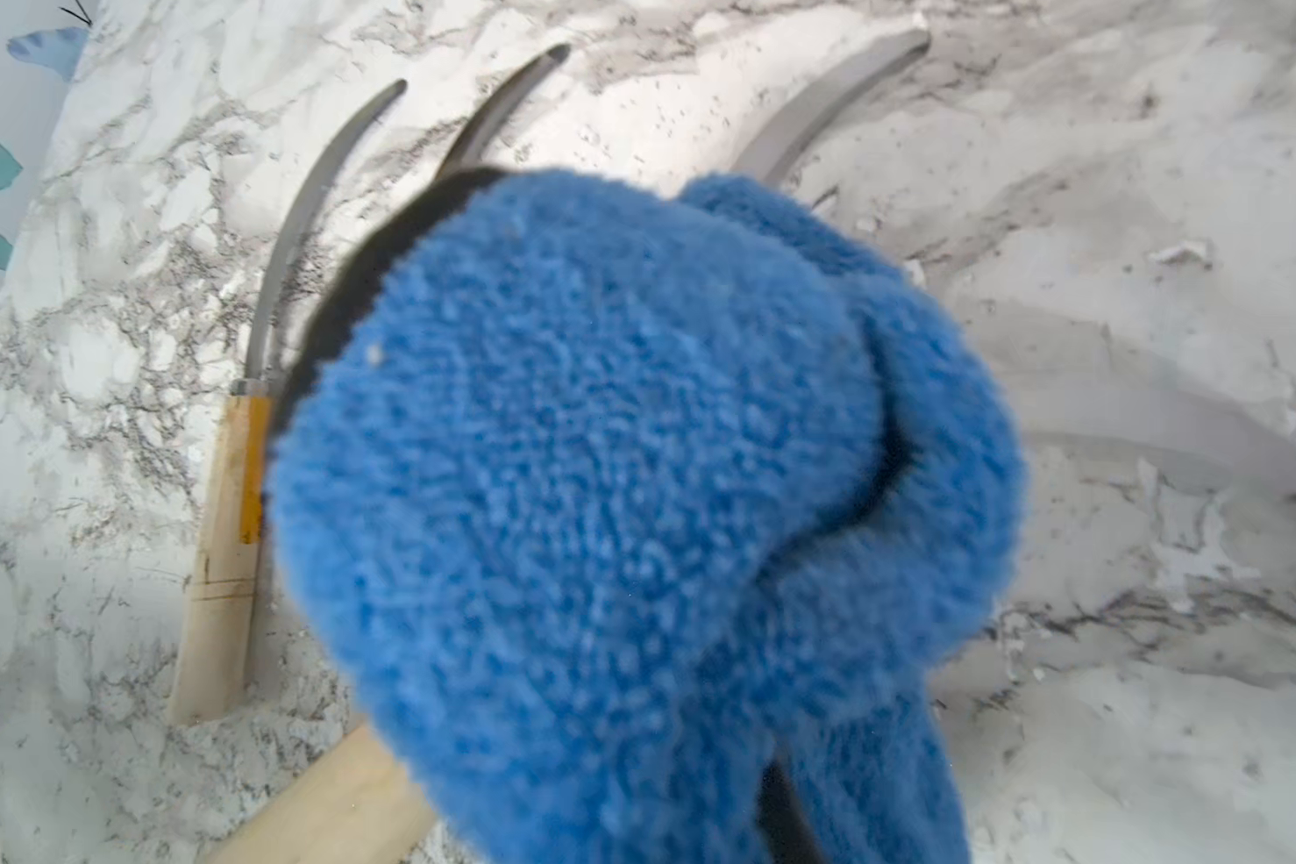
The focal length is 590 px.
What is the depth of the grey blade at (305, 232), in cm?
28.7
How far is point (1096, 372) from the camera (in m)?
0.147
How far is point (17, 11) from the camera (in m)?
0.529
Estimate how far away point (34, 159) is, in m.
0.545
